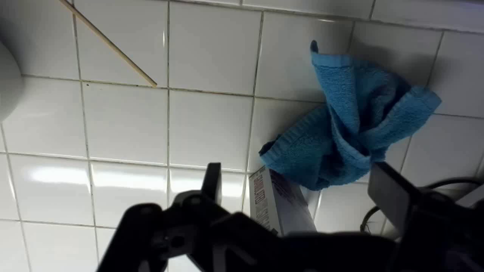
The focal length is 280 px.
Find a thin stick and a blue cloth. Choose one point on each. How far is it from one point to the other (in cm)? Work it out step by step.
Thin stick: at (106, 42), depth ≈ 34.0 cm
Blue cloth: at (377, 108), depth ≈ 33.3 cm
Gap in the image plane ≈ 33.8 cm
Depth gap = 34.0 - 33.3 = 0.7 cm
Straight-line distance = sqrt(gap in the image plane^2 + depth gap^2) = sqrt(33.8^2 + 0.7^2) = 33.8 cm
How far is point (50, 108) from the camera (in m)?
0.369
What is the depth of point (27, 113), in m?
0.371
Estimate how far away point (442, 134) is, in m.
0.381
